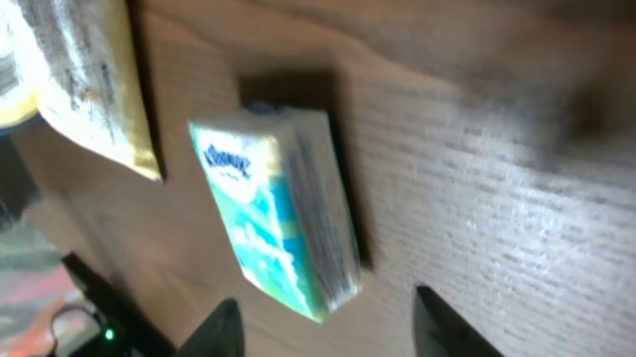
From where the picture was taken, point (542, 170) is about 100 mm away.
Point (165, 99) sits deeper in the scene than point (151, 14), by 29 mm.
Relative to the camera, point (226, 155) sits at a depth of 136 mm.
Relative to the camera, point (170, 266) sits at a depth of 340 mm.
